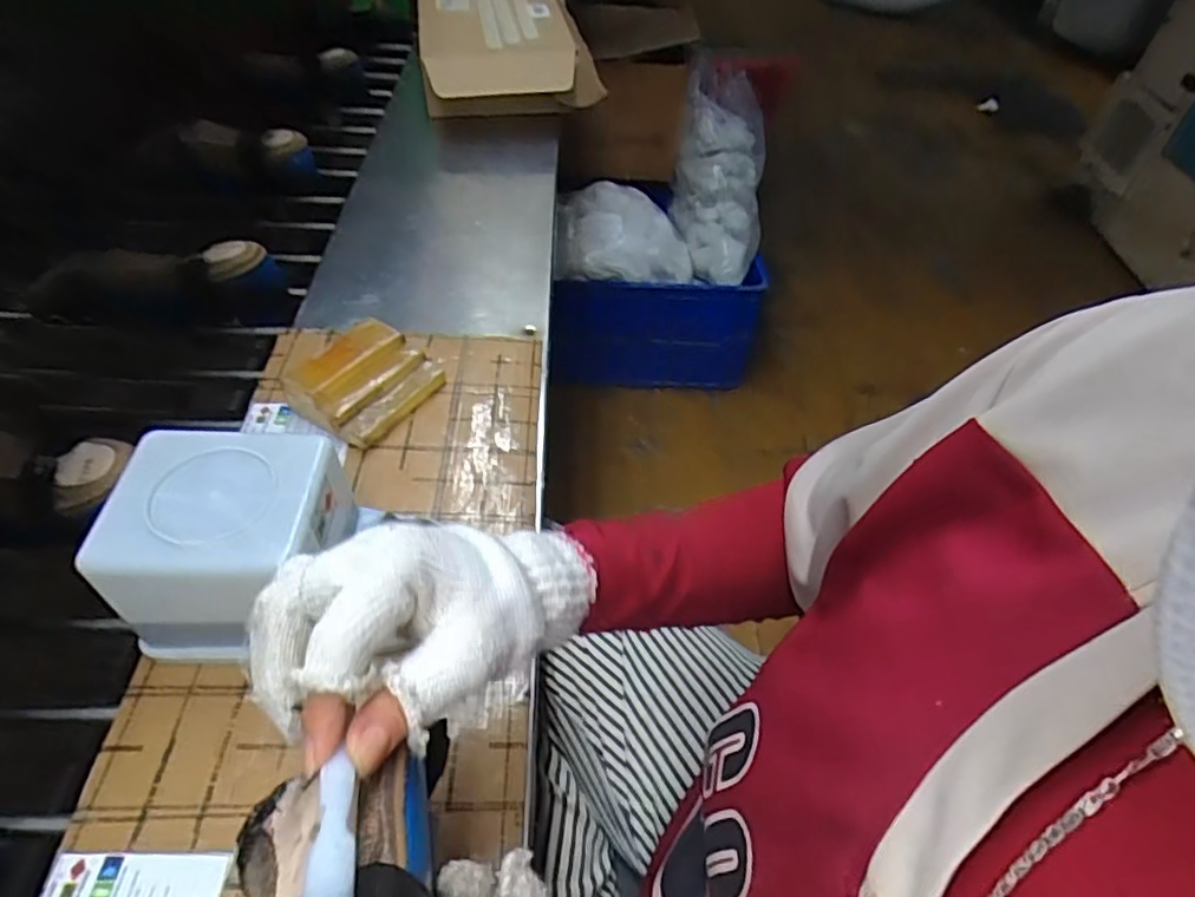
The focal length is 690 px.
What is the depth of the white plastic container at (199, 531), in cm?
40.4
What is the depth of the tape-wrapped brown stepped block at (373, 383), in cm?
55.2
